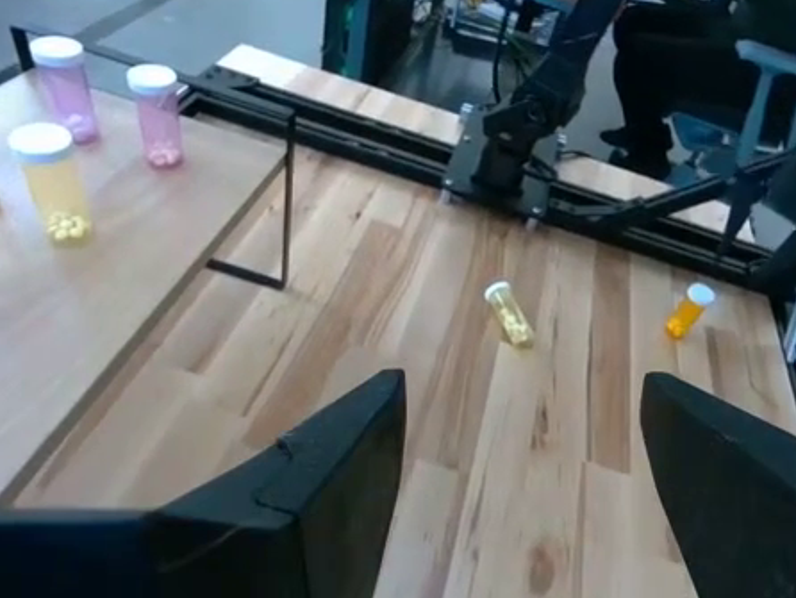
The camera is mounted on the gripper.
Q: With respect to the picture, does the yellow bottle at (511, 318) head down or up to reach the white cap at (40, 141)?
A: Up
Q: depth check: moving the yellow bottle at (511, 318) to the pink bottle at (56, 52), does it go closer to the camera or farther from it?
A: Closer
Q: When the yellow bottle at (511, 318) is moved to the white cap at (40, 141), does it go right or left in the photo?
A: Left
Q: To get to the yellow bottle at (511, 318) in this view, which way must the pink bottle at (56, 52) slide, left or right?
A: Right
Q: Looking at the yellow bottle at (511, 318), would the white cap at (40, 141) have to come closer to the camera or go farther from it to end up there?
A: Farther
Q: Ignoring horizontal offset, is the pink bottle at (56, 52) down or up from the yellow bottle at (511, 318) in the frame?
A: Up
